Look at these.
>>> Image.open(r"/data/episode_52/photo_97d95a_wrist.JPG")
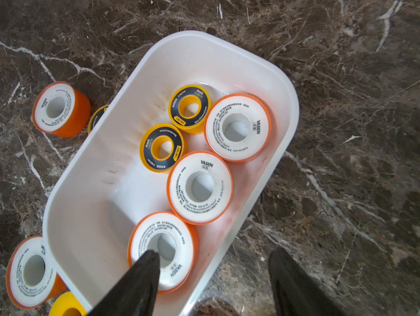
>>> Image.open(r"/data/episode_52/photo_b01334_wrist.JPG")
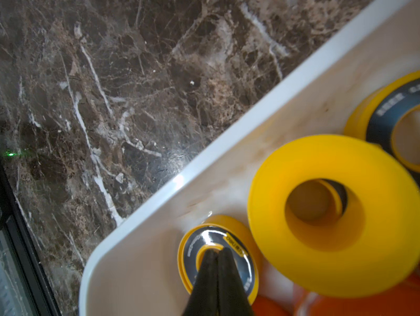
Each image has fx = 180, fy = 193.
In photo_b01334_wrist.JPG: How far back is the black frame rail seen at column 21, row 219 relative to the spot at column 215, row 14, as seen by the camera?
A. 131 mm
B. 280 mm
A. 131 mm
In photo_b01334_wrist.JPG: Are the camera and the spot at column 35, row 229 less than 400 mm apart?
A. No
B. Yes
B. Yes
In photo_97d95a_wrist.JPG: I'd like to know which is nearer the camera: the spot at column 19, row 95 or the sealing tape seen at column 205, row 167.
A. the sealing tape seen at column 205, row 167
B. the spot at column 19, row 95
A. the sealing tape seen at column 205, row 167
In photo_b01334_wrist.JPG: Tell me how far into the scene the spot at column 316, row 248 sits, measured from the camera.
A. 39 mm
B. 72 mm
B. 72 mm
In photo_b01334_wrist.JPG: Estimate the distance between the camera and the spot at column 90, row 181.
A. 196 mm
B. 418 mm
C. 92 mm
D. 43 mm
A. 196 mm
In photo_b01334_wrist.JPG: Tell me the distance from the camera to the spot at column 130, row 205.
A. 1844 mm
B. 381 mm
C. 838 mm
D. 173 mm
D. 173 mm
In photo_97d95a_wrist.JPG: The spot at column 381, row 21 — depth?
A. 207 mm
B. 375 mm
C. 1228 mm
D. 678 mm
A. 207 mm
